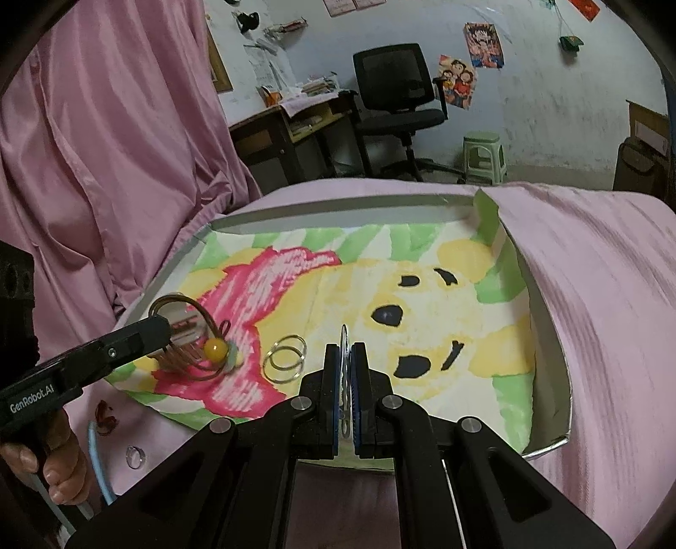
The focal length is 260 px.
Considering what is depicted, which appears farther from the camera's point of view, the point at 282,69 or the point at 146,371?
the point at 282,69

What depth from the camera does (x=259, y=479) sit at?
4.8cm

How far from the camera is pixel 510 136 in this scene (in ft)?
4.42

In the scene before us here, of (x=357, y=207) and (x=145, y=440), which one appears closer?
(x=145, y=440)

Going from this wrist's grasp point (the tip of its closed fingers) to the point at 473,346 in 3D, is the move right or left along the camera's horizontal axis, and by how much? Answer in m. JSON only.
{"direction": "right", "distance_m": 0.085}

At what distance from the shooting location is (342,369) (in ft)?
0.35

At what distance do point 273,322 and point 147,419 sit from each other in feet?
0.47

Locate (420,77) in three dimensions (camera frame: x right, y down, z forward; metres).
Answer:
(0.488, -1.265, 1.146)

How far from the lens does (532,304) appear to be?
137mm

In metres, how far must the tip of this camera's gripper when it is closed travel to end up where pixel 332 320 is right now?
0.06

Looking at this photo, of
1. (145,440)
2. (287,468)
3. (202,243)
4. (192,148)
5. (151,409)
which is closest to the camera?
(287,468)

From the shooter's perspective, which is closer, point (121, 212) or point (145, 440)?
point (145, 440)

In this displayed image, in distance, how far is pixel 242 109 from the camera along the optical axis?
1.04 m

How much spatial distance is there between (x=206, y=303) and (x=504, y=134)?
2053 mm

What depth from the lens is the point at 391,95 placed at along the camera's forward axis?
4.230ft

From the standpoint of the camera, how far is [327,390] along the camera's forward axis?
8.6 cm

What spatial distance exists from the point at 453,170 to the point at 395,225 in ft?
5.06

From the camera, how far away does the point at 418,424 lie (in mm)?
67

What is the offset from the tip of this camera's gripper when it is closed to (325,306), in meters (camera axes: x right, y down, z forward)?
(-0.013, -0.019, 0.075)

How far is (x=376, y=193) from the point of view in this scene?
0.36 metres

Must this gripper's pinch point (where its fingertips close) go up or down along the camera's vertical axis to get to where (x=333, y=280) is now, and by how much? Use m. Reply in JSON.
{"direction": "up", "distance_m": 0.040}

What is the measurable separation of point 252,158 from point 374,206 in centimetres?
77.3

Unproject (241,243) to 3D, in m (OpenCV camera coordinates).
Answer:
(-0.125, -0.052, 0.311)

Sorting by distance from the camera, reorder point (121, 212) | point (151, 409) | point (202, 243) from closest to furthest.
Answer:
1. point (151, 409)
2. point (202, 243)
3. point (121, 212)

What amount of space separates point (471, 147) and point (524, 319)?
165.1 cm

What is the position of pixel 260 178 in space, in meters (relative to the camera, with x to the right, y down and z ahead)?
(-0.361, -0.480, 1.068)

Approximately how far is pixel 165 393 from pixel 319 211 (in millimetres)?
244
